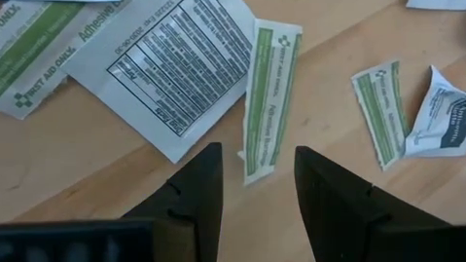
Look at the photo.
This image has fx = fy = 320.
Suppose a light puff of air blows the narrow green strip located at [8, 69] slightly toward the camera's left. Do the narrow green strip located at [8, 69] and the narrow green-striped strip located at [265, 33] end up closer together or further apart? further apart
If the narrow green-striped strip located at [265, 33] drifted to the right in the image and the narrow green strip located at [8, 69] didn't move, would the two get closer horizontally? no
